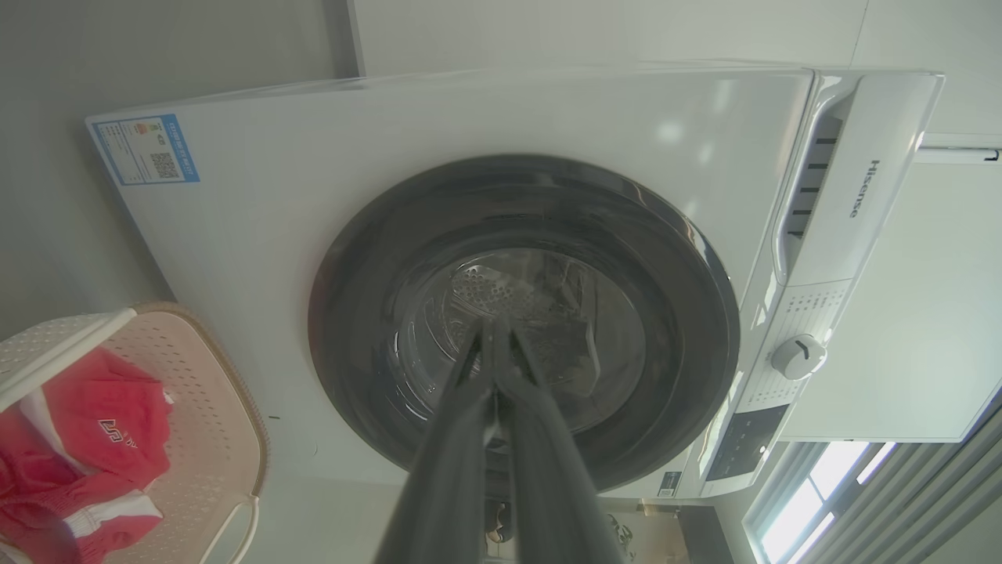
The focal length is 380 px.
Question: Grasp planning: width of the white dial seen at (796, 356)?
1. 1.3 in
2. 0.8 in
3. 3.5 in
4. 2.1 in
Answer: 4. 2.1 in

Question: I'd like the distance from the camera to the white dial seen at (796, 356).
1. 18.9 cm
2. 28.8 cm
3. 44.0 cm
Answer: 3. 44.0 cm

